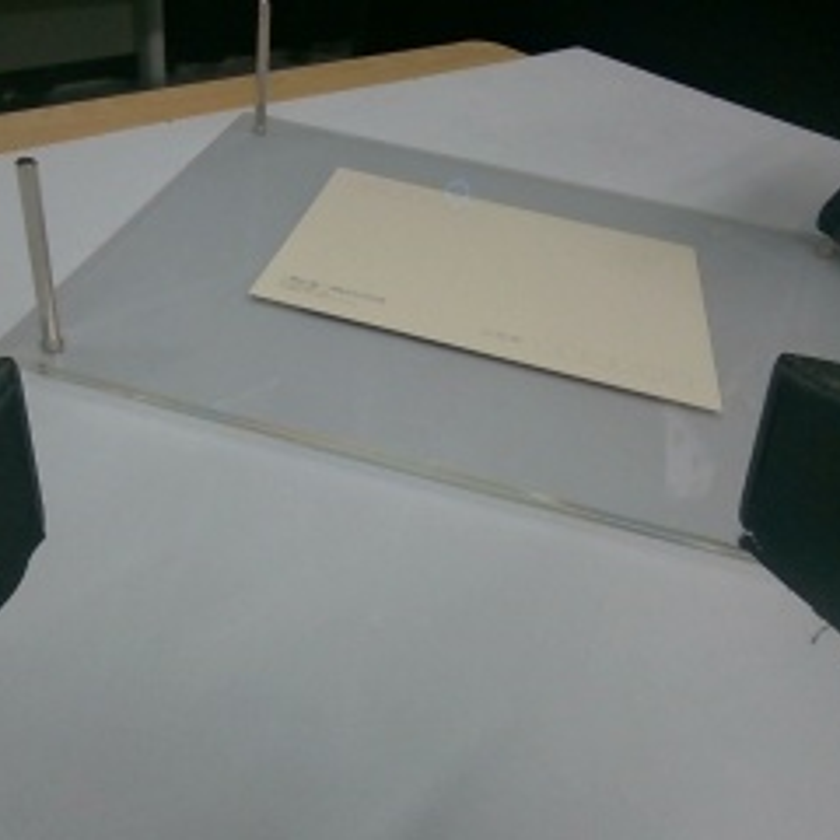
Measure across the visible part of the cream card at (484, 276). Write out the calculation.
Real span ≈ 18.6 cm
Edge pixels: (297, 230), (708, 331)
Span in pixels = √((708 - 297)² + (331 - 230)²) = 423 px
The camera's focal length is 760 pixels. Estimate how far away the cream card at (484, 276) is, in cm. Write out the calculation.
Depth = focal length × real span / span in pixels = 760 × 18.6 / 423 = 33.4 cm
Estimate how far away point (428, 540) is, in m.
0.22
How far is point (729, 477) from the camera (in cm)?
25.4
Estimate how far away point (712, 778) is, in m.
0.17
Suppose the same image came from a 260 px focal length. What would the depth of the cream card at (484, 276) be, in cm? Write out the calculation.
Depth = focal length × real span / span in pixels = 260 × 18.6 / 423 = 11.4 cm
